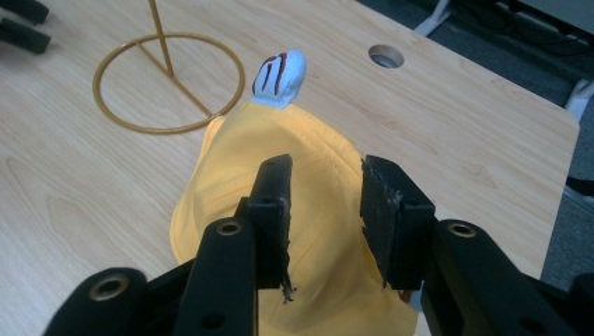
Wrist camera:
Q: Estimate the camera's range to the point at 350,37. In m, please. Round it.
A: 0.43
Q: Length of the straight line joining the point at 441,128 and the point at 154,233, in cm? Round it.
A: 32
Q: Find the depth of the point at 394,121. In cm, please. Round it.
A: 35
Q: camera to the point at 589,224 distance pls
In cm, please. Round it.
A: 105
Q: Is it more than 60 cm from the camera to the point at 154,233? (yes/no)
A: No.
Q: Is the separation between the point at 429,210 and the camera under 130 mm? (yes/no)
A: Yes.
